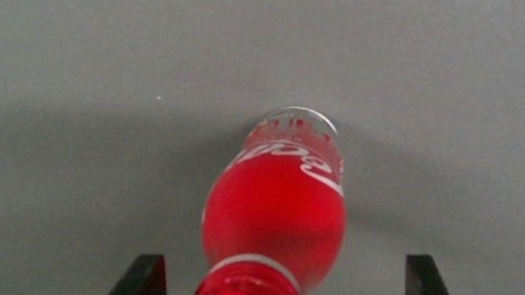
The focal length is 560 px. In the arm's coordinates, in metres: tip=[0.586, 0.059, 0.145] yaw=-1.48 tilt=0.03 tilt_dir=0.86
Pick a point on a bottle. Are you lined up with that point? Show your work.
Bottle: pixel (272, 222)
Where the gripper would land: (278, 276)
Error right in the picture ≈ -0.002 m
Error up in the picture ≈ 0.011 m
Picture right, in the arm's axes = (cos(yaw), sin(yaw)) = (cos(-1.48), sin(-1.48)) = (0.091, -0.996)
Picture up, in the arm's axes = (-sin(yaw), cos(yaw)) = (0.996, 0.091)
Move = error right * picture right + error up * picture up = -0.002 * (0.091, -0.996) + 0.011 * (0.996, 0.091) = (0.011, 0.003) m
Goal = tip + move = (0.586, 0.059) + (0.011, 0.003) = (0.597, 0.062) m
Length of the move = sqrt(0.011^2 + 0.003^2) = 0.011 m
Lined up (within 0.02 m)? 0.011 < 0.02, so yes
